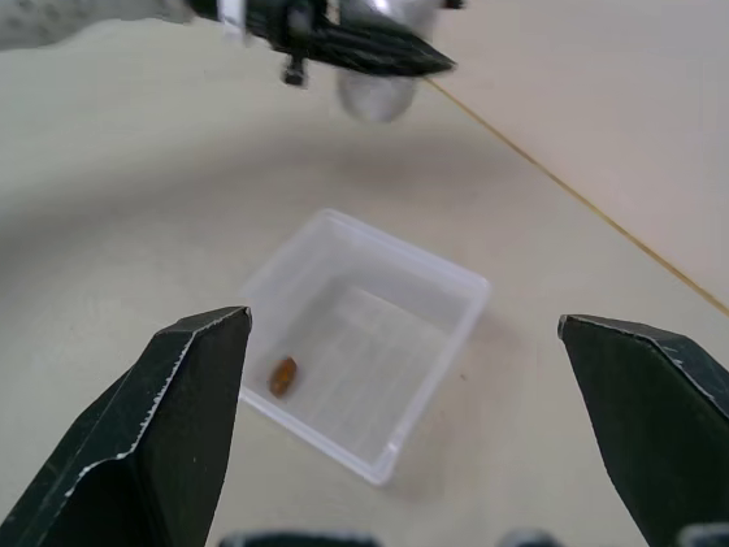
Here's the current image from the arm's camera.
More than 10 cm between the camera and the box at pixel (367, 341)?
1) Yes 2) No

1

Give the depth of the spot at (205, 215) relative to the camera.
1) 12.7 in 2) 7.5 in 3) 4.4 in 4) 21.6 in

1

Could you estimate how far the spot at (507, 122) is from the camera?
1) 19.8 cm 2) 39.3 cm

2

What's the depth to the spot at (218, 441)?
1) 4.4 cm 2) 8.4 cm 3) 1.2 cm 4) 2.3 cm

2

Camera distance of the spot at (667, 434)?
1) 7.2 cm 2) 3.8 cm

1

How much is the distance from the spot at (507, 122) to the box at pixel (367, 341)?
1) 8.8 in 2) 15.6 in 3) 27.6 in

1

